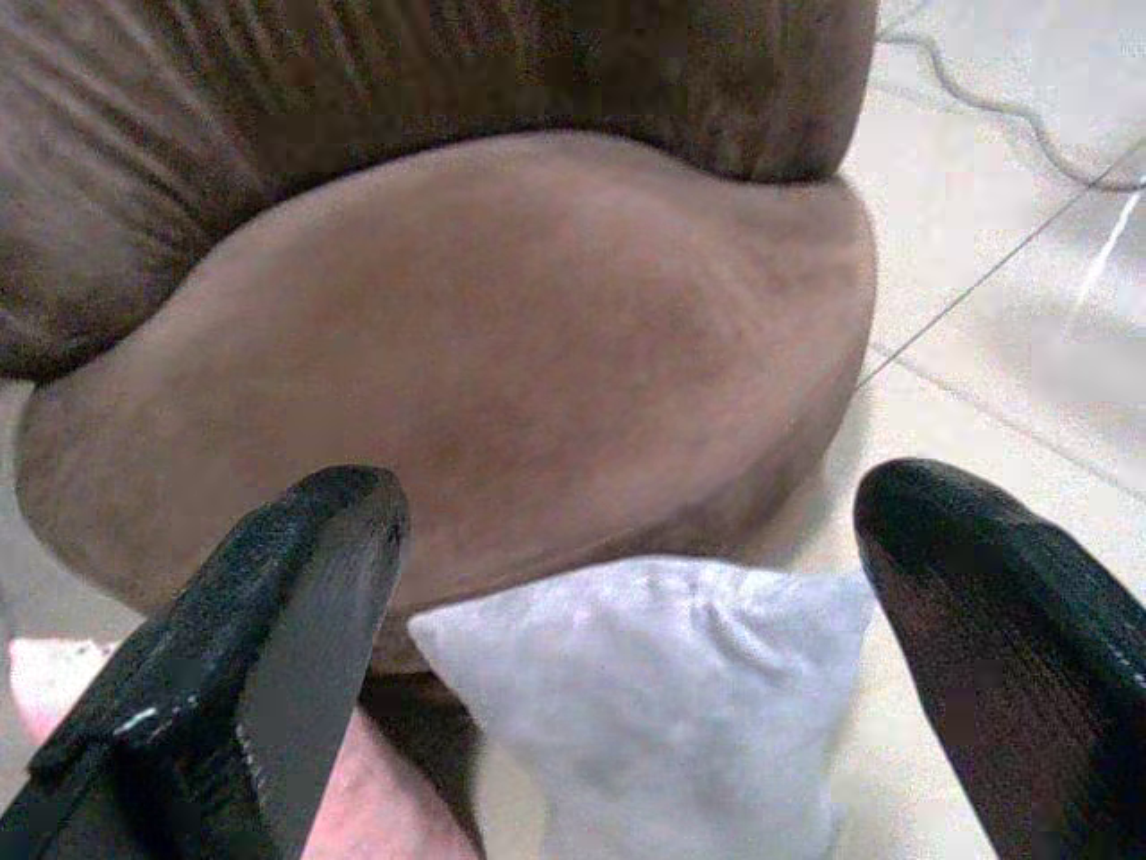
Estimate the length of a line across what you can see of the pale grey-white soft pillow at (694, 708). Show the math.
Physical size ≈ 23.5 cm
Edge pixels: (470, 708), (844, 708)
Apparent size = 844 - 470 = 374 px
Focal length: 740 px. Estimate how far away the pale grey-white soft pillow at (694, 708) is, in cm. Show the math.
Depth = focal length · physical size / apparent size = 740 · 23.5 / 374 = 46.5 cm
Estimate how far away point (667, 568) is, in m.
0.468
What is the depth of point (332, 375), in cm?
56.9
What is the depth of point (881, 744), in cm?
73.3
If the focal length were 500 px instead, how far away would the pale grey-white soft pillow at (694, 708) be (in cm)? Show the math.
Depth = focal length · physical size / apparent size = 500 · 23.5 / 374 = 31.4 cm
